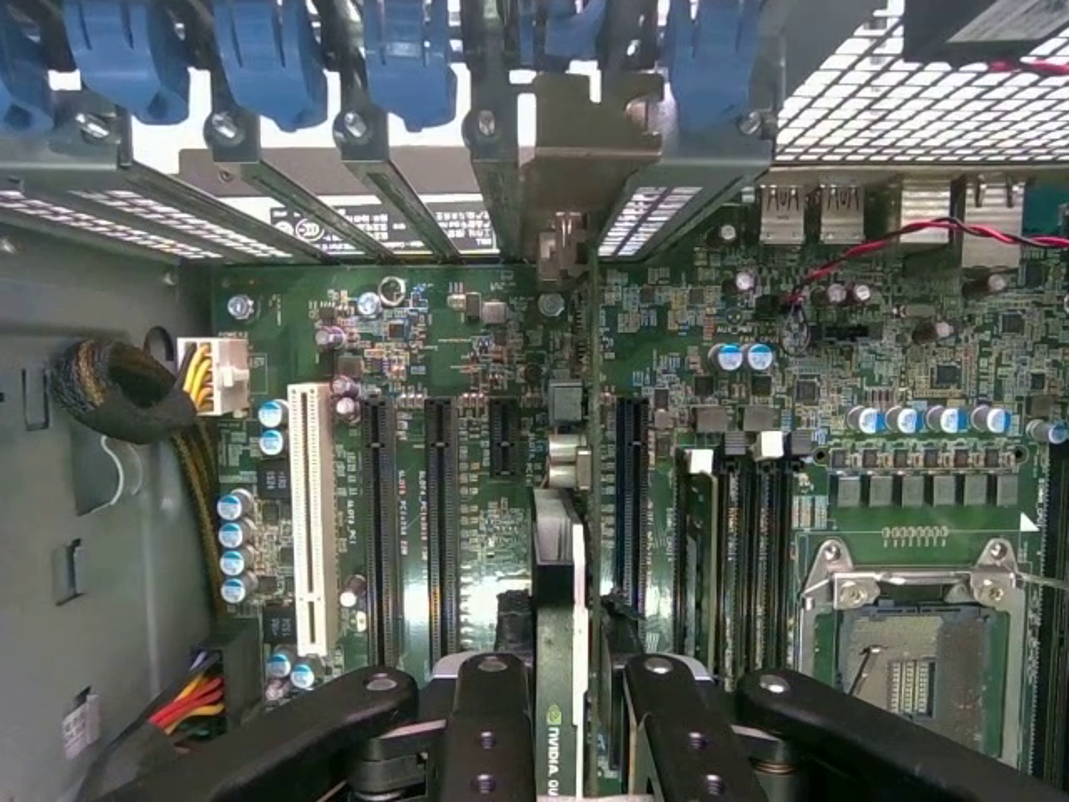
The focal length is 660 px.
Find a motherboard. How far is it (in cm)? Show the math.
Pixel: (807, 492)
Opposite edges: (229, 527), (1048, 486)
Span in the image = sqrt((1048 - 229)^2 + (527 - 486)^2) = 820 px
True span ≈ 26.9 cm
Depth = focal length * true span / span in the image = 660 * 26.9 / 820 = 21.7 cm
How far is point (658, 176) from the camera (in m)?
0.111
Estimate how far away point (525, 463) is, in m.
0.215
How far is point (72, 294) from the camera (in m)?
0.159
